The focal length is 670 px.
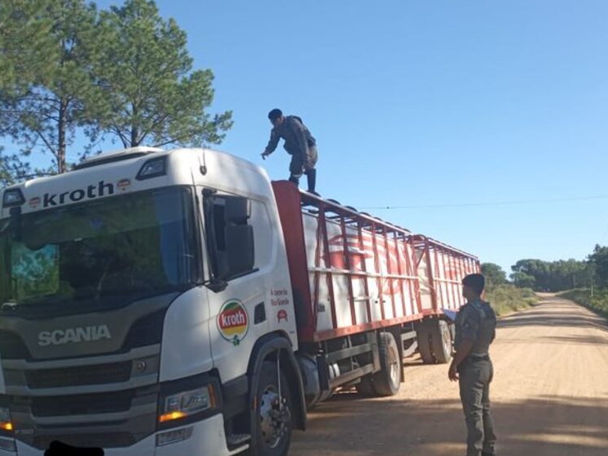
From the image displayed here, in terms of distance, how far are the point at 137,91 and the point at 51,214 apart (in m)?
28.4

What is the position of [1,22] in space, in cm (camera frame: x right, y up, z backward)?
(-1270, 862, -2792)

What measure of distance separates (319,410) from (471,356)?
13.7ft

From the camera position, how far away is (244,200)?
20.3 ft

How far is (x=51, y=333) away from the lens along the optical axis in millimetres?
5516

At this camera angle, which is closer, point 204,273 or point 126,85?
point 204,273

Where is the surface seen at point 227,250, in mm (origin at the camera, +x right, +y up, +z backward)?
(-670, -202, -5869)

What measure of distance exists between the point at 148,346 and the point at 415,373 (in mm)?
9725

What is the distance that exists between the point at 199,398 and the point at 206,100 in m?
30.9

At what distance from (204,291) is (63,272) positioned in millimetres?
1349

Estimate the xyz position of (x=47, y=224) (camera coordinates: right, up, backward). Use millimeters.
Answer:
(-2379, 30, -6163)

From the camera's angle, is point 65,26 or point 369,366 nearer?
point 369,366

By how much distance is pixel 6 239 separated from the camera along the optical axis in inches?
247

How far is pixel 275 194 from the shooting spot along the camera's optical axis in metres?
7.86

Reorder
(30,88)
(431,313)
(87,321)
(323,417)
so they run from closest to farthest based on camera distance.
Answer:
(87,321)
(323,417)
(431,313)
(30,88)

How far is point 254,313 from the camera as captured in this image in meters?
6.34

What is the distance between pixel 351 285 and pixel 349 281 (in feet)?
0.35

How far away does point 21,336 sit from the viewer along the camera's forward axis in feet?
18.5

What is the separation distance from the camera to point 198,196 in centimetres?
586

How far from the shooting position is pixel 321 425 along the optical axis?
882 centimetres

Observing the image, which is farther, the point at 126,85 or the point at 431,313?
the point at 126,85

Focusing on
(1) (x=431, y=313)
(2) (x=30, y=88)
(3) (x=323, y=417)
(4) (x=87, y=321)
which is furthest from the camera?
(2) (x=30, y=88)

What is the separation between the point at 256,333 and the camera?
632cm
